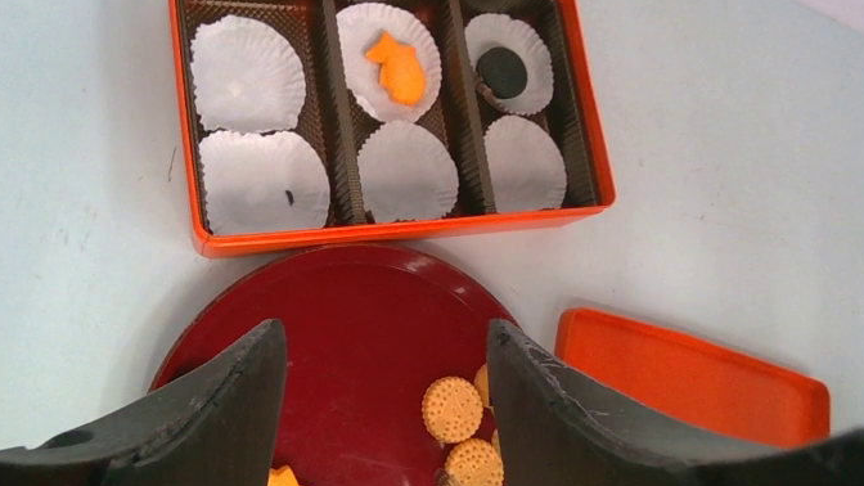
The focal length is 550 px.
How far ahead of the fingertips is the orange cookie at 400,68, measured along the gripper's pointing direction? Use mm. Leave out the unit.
318
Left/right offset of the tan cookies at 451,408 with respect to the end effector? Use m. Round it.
0.05 right
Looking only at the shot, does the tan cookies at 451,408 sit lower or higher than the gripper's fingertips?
Lower
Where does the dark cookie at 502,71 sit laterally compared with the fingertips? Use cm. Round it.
10 right
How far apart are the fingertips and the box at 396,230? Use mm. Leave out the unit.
233
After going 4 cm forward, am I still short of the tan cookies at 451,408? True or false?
True
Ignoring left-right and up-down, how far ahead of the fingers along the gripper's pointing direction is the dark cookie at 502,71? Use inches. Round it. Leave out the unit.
14
